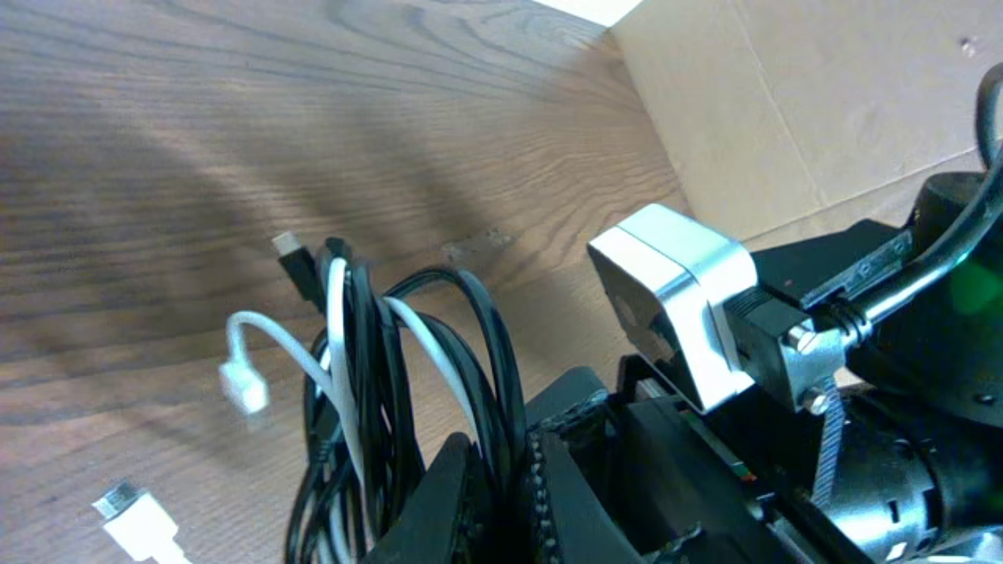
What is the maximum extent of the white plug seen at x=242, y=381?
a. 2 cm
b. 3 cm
b

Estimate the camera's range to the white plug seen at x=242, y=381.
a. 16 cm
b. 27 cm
b

